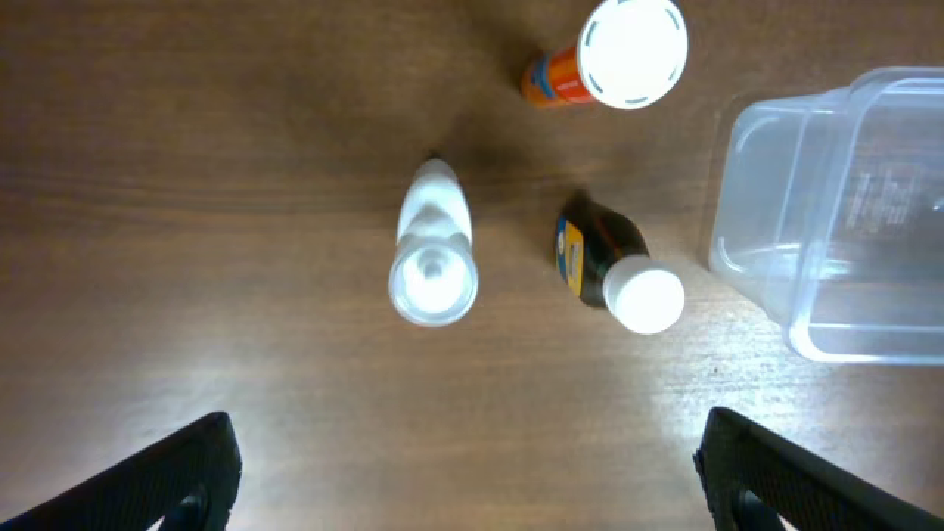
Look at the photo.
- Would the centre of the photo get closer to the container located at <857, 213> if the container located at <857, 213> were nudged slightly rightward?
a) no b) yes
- a) no
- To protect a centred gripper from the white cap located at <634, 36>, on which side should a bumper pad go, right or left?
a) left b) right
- b) right
